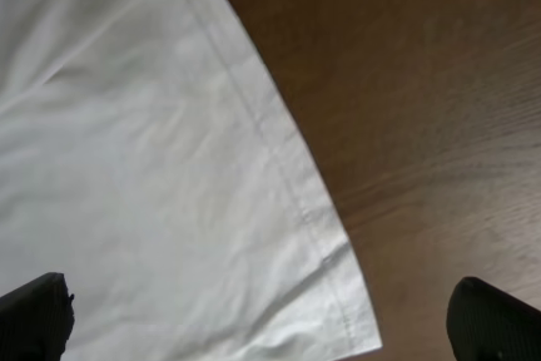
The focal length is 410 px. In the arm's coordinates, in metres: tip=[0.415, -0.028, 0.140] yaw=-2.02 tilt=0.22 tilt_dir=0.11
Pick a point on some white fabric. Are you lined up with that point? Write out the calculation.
White fabric: at (83, 147)
Spot straight below the gripper: (291, 147)
Error right in the picture ≈ -0.130 m
Error up in the picture ≈ -0.004 m
Picture right, in the arm's axes = (cos(yaw), sin(yaw)) = (cos(-2.02), sin(-2.02)) = (-0.434, -0.901)
Picture up, in the arm's axes = (-sin(yaw), cos(yaw)) = (0.901, -0.434)
Move = error right · picture right + error up · picture up = -0.130 · (-0.434, -0.901) + (-0.004) · (0.901, -0.434) = (0.053, 0.119) m
New position = tip + move = (0.415, -0.028) + (0.053, 0.119) = (0.468, 0.091) m
Length of the move = √(0.053² + 0.119²) = 0.130 m
Lined up (within 0.02 m)? 0.130 ≥ 0.02, so no
